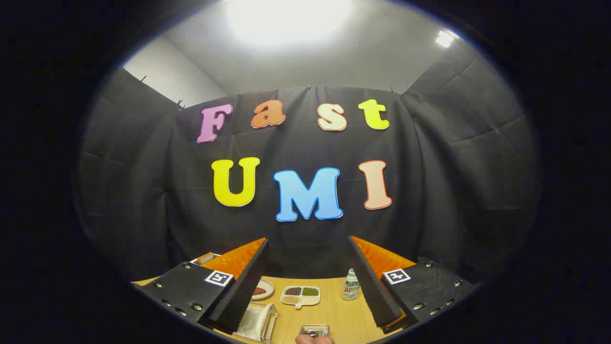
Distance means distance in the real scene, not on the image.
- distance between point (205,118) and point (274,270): 47 inches
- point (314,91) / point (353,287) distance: 46 inches
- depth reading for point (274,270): 27 inches
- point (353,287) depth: 14 inches
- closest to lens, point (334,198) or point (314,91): point (334,198)
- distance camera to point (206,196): 30 inches
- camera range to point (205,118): 33 inches
